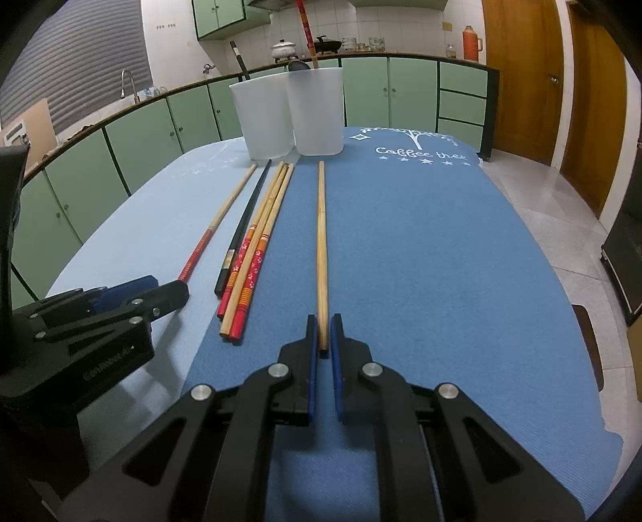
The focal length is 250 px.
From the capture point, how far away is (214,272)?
0.168 m

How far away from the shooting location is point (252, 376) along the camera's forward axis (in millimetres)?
72

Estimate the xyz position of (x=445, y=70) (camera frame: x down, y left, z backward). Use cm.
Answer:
(-134.4, -86.1, -115.9)

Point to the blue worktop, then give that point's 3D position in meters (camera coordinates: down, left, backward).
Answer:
(441, 261), at (-0.001, -0.081, -0.153)

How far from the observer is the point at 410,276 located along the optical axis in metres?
0.147

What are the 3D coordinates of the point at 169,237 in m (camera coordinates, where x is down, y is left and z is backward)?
(-0.026, 0.153, -0.213)

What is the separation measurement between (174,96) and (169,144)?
1.186 feet

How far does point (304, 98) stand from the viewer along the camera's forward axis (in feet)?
0.838

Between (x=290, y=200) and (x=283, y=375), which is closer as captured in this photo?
(x=283, y=375)

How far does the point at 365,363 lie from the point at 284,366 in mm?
28

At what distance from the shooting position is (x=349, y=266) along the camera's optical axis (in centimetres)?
15.9

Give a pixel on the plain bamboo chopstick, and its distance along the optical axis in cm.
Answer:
(321, 241), 17.4 cm

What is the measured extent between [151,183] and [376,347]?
459 millimetres

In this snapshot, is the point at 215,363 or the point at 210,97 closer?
the point at 215,363

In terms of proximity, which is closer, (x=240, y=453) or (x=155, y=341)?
(x=240, y=453)

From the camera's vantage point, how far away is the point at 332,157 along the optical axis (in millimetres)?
302

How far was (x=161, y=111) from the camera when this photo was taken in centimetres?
111.0

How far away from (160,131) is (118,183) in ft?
1.435

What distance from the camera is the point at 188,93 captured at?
4.122 feet
